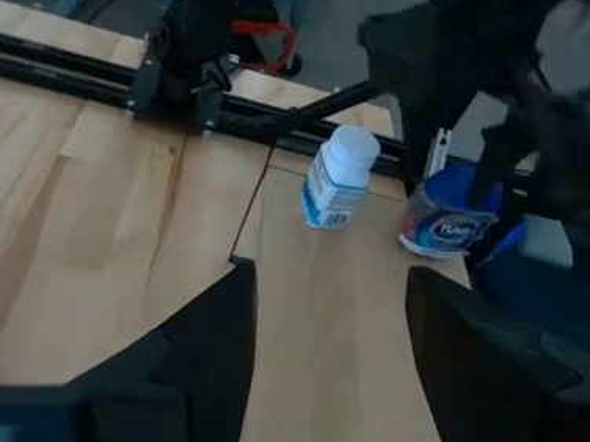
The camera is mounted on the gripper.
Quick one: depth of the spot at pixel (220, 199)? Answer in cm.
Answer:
The camera is 64.5 centimeters from the spot at pixel (220, 199).
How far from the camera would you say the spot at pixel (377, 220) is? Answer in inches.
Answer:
About 19.1 inches from the camera.
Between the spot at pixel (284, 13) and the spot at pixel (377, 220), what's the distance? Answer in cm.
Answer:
Close to 218.1 centimeters.
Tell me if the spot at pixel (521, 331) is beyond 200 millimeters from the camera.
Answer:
No.
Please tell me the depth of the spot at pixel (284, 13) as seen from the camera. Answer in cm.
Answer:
It's 241.7 centimeters away.
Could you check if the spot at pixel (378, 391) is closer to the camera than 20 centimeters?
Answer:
No.
